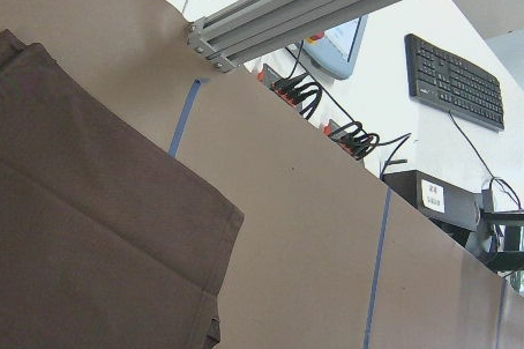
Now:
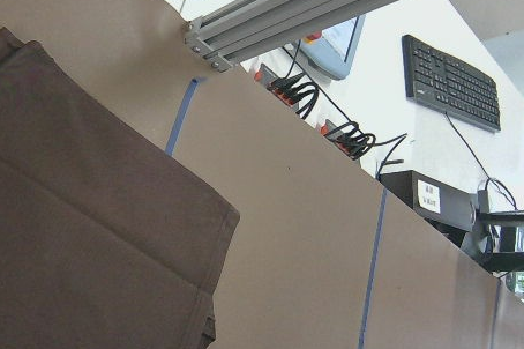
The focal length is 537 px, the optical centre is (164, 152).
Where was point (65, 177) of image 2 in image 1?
[68, 179]
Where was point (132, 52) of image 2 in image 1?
[134, 53]
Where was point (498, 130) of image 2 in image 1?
[501, 128]
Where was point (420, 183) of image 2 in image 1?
[424, 182]
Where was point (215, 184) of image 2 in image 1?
[218, 185]
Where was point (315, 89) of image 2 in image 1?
[318, 89]
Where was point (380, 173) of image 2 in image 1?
[383, 173]
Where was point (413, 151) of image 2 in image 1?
[417, 151]
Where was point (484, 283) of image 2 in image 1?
[488, 283]
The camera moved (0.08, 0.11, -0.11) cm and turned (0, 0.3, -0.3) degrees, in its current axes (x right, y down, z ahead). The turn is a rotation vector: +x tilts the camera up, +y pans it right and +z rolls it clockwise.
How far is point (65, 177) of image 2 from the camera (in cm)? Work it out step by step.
Same point in image 1: (68, 179)
Lens distortion: small
Corrected for the turn = (68, 179) rotated by (0, -0.3, 0.3) degrees = (65, 179)
Parallax in y = 179 - 177 = 2 px, too small to triangulate
Depth by eye ≈ 50.4 cm
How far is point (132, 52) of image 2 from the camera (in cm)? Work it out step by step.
Same point in image 1: (134, 53)
Lens distortion: small
Corrected for the turn = (134, 53) rotated by (0, -0.3, 0.3) degrees = (132, 53)
Parallax in y = 53 - 52 = 1 px, too small to triangulate
Depth by eye ≈ 57.6 cm
